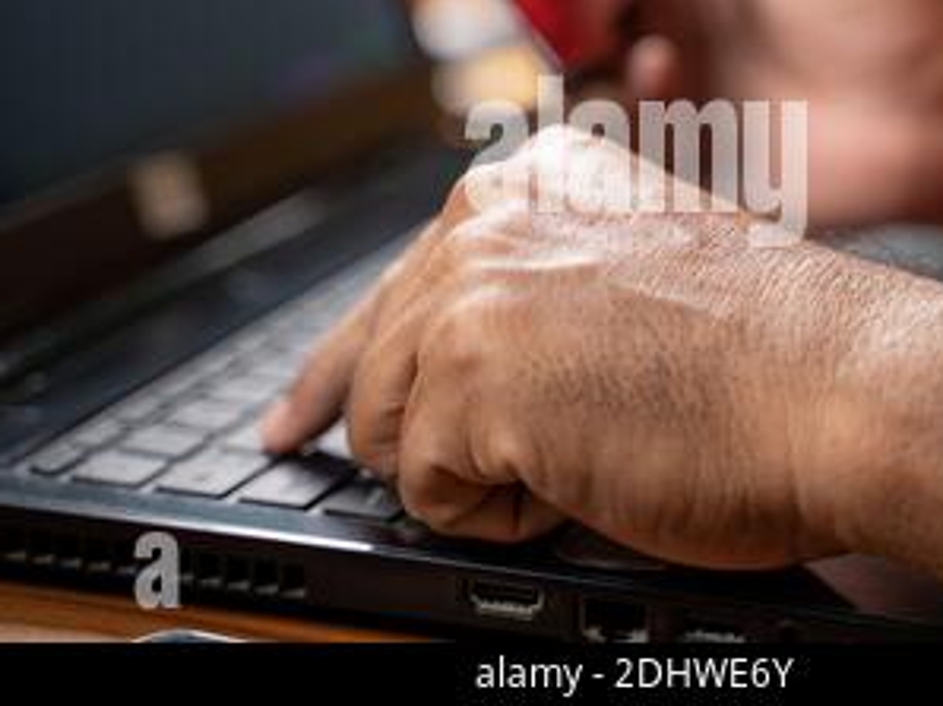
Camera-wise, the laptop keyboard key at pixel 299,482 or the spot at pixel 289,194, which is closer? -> The closer one is the laptop keyboard key at pixel 299,482.
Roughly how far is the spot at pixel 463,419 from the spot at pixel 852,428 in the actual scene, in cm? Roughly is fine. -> They're about 8 cm apart.
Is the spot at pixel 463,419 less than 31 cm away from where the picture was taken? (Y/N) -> N
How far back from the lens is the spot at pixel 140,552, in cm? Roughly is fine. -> It's about 57 cm away.
